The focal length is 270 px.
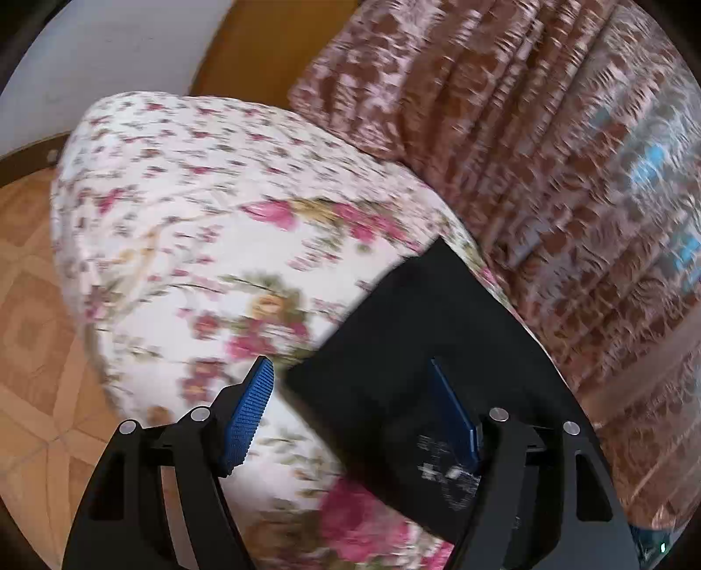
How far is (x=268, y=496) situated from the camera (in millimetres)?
103

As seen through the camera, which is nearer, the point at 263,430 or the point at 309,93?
the point at 263,430

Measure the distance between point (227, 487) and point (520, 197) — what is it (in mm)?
585

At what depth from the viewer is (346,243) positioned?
28.7cm

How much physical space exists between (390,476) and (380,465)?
0.033 ft

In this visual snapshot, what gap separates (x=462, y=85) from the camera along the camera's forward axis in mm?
378

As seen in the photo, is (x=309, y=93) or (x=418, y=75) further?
(x=309, y=93)

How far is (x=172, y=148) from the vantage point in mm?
221

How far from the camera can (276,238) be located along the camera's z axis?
215 mm

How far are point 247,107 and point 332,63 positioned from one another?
0.687 ft

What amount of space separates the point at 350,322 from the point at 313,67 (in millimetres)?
572

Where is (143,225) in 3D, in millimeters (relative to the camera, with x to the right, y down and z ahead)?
(-153, -50, 151)

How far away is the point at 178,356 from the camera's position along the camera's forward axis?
123 millimetres

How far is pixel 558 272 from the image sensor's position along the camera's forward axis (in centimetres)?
44.5

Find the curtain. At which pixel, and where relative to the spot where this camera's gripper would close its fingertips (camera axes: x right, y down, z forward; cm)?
[547, 131], offset (36.7, -33.7, 20.4)

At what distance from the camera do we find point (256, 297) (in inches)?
6.68

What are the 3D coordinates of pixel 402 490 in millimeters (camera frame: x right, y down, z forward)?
(32, 122, 133)

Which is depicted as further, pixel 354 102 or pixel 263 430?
pixel 354 102
